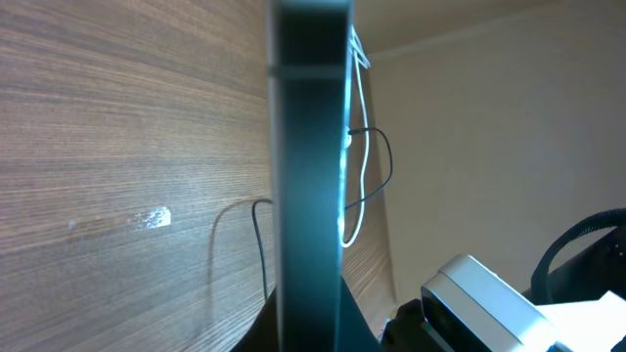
> What's the fingertip-to-target distance if the target is the phone near x=311, y=176 in inches? Answer in JSON.
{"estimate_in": 2.2}
